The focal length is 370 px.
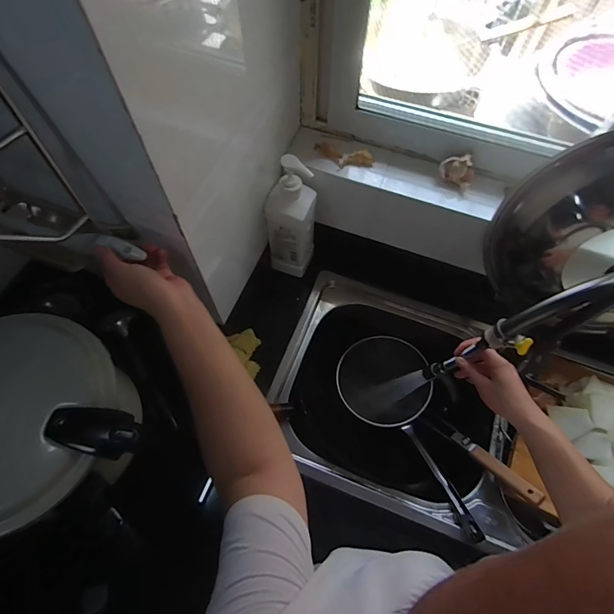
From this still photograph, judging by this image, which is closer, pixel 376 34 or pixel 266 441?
pixel 266 441

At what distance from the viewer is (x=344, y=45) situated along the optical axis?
0.575 metres

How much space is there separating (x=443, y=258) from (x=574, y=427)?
38.4 cm

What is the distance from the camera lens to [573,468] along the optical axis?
43.3cm

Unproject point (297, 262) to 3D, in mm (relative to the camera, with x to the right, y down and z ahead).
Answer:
(-20, -92, 769)

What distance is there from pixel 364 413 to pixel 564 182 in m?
0.575

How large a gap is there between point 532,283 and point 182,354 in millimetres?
592

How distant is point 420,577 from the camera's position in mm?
324

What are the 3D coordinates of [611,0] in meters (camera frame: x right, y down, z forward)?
(0.660, -0.663, 0.806)

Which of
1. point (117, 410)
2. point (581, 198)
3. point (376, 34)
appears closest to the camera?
point (117, 410)

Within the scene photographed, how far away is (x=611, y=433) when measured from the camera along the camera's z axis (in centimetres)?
65.1

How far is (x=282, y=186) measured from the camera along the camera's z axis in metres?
0.632

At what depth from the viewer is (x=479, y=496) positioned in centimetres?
66.9

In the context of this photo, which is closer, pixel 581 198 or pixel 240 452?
pixel 240 452

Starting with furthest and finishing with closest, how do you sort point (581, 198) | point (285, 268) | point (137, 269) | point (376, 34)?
point (376, 34), point (285, 268), point (581, 198), point (137, 269)

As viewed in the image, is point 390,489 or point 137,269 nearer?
point 137,269

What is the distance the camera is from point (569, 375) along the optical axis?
727mm

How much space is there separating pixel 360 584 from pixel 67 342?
43.5 centimetres

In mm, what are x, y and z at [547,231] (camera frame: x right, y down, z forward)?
(403, -127, 624)

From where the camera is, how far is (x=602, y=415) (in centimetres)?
66.0

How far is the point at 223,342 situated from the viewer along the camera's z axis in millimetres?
427

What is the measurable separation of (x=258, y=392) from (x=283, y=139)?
18.02 inches

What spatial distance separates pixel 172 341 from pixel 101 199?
0.204 m
